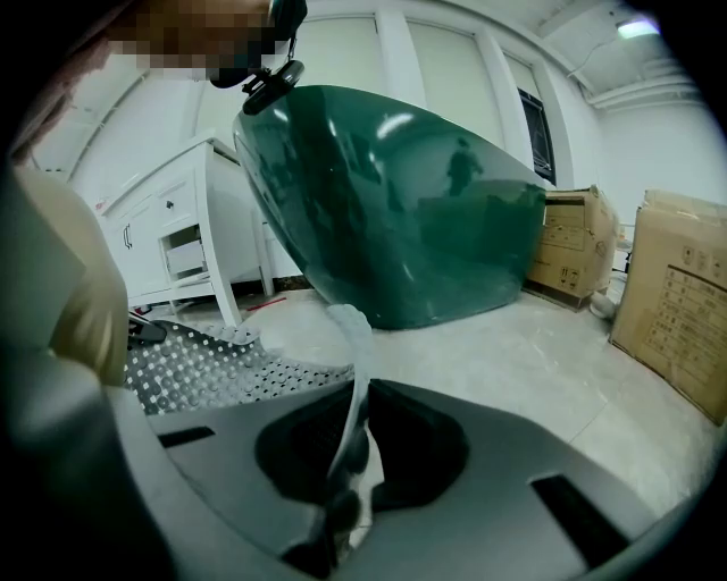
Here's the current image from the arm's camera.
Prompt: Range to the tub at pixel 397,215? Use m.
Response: 0.354 metres

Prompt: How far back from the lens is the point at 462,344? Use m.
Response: 0.436 metres

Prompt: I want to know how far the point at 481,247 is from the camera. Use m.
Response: 0.442 metres

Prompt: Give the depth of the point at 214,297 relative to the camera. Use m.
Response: 1.022 metres

